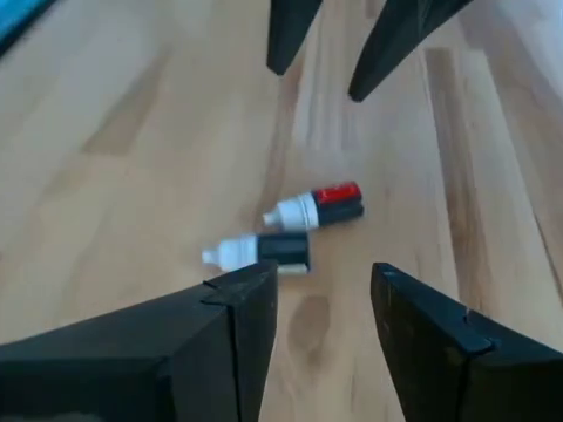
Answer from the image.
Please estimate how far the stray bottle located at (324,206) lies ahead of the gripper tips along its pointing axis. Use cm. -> Something like 7.2 cm.
